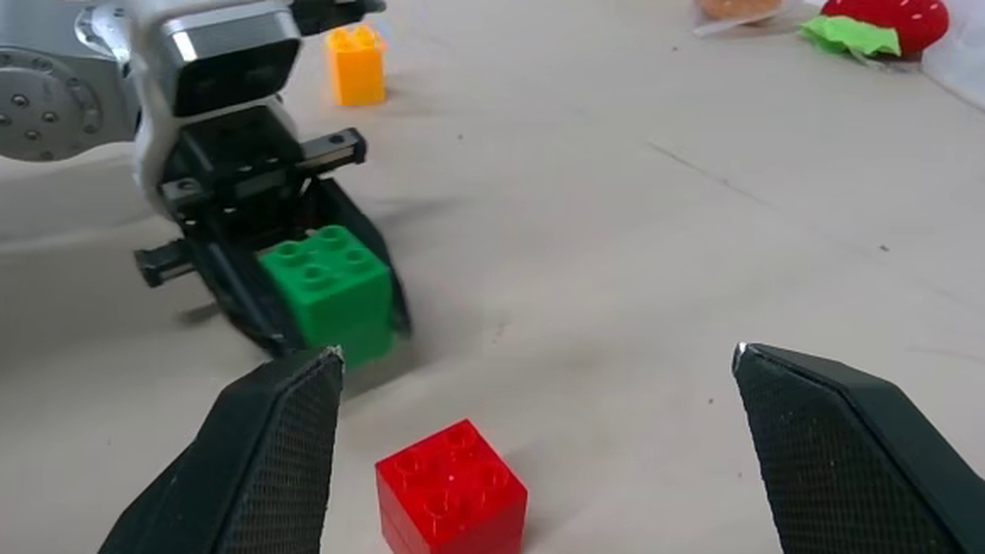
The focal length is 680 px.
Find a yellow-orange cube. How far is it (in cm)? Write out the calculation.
Pixel: (356, 48)
Endpoints: (330, 65), (381, 65)
Size in the image = 381 - 330 = 51 px
Physical size ~ 3.2 cm
Distance from the camera = focal length * physical size / size in the image = 680 * 3.2 / 51 = 42.7 cm
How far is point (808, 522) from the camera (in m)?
0.081
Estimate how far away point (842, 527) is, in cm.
7.4
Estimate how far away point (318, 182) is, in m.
0.268
